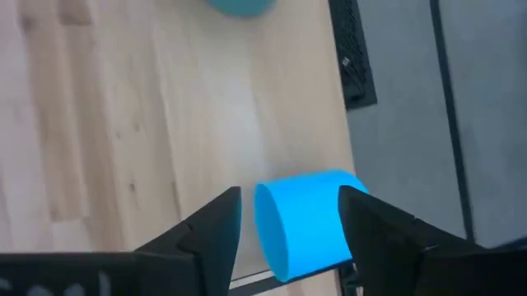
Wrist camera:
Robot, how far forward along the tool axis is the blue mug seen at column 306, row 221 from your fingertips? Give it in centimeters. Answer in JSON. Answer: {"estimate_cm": 7.7}
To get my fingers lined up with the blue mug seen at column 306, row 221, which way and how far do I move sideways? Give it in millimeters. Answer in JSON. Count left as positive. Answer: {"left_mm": -22}
